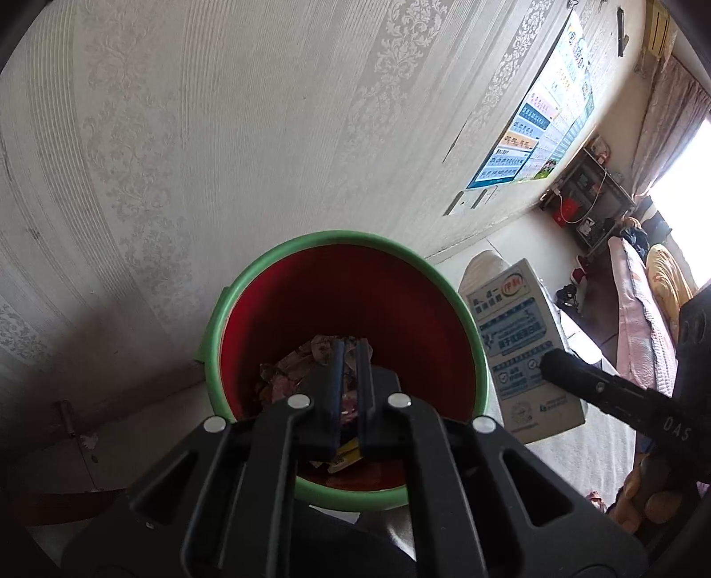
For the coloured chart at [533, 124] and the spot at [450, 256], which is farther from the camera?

the spot at [450, 256]

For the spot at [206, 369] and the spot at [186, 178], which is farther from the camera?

the spot at [186, 178]

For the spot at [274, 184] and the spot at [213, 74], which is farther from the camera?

the spot at [274, 184]

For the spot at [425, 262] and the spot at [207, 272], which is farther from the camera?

the spot at [207, 272]

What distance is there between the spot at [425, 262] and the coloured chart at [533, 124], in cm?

approx. 66 cm

